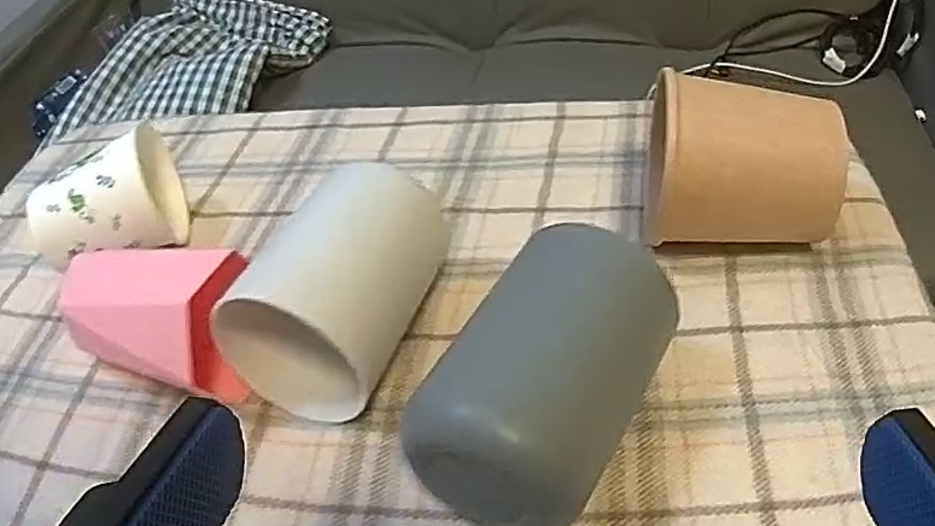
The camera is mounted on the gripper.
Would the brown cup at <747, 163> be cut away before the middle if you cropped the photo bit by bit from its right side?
Yes
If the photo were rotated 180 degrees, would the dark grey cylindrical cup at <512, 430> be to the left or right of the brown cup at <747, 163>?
Right
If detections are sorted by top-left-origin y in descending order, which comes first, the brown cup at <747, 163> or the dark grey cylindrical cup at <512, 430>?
The dark grey cylindrical cup
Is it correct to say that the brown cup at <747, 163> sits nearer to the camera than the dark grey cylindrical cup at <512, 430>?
No
